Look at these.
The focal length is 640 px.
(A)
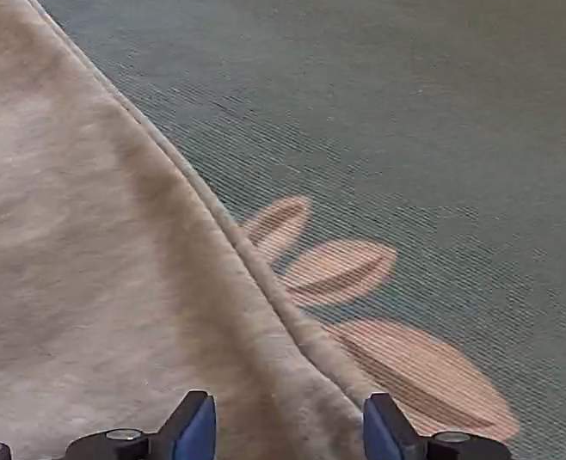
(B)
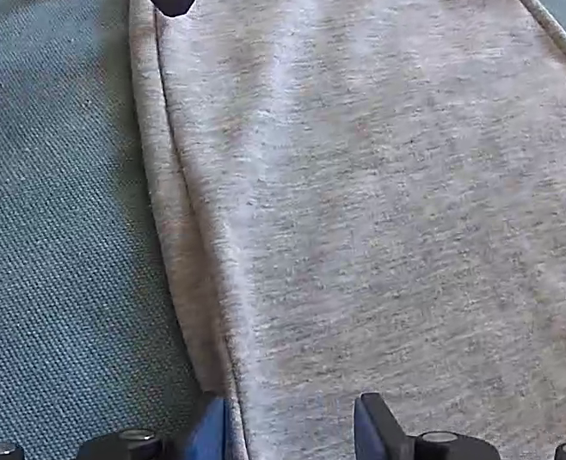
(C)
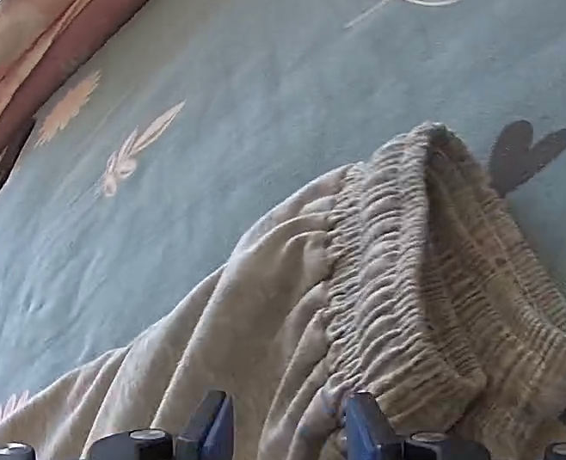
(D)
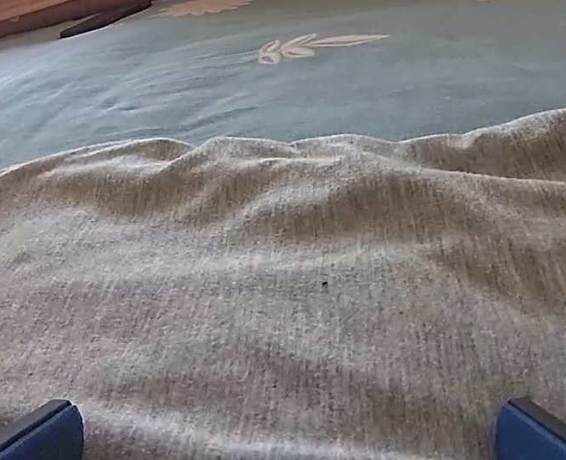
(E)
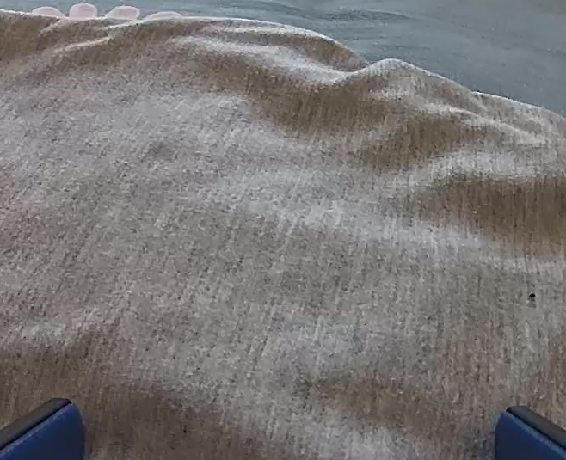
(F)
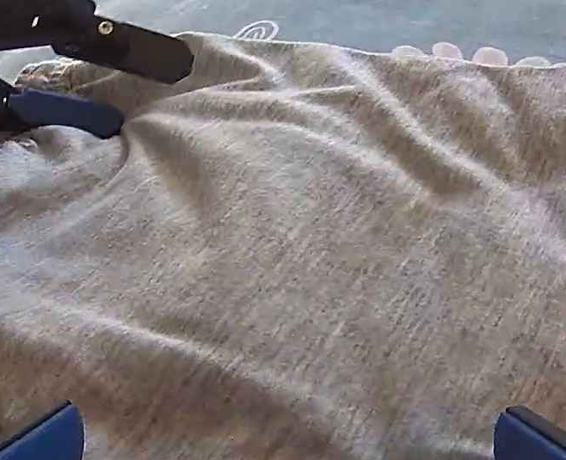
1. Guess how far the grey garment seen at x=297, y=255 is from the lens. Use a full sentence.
From the viewpoint of this photo, the grey garment seen at x=297, y=255 is 19.8 cm away.
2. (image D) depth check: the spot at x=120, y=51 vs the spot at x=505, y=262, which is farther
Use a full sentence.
Of the spot at x=120, y=51 and the spot at x=505, y=262, the camera is farther from the spot at x=120, y=51.
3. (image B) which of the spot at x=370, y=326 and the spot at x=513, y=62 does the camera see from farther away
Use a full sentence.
From the camera's viewpoint, the farther of the spot at x=370, y=326 and the spot at x=513, y=62 is the spot at x=513, y=62.
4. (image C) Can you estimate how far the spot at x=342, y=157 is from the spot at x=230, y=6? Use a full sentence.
Taking depth into account, the spot at x=230, y=6 and the spot at x=342, y=157 are 36.5 cm apart.
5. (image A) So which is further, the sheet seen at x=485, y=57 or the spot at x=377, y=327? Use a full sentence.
Between the spot at x=377, y=327 and the sheet seen at x=485, y=57, the one that lies farther from the camera is the sheet seen at x=485, y=57.
